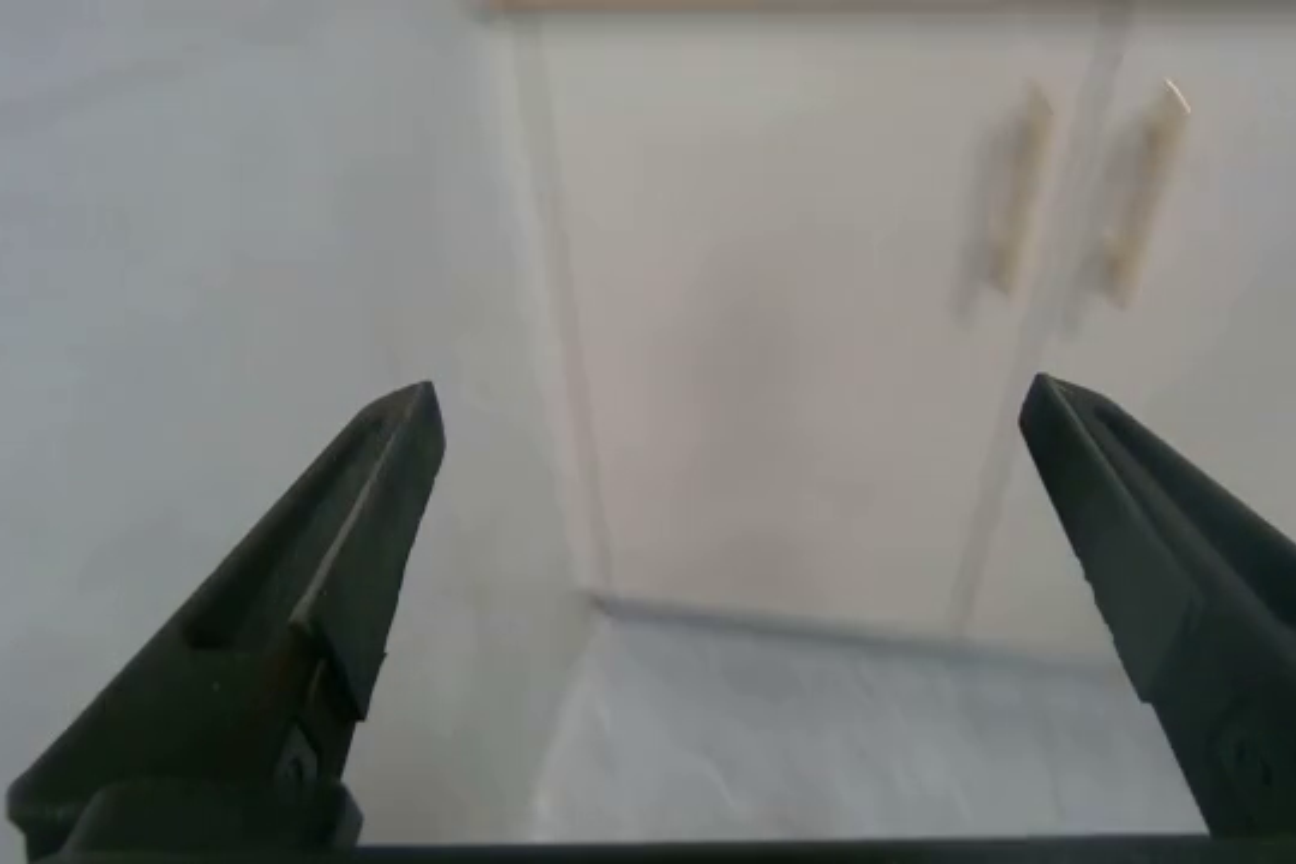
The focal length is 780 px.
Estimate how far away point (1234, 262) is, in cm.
55.2
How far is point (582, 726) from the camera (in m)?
0.899
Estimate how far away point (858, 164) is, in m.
0.561
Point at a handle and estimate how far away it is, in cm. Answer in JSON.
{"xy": [1170, 116], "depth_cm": 50.3}
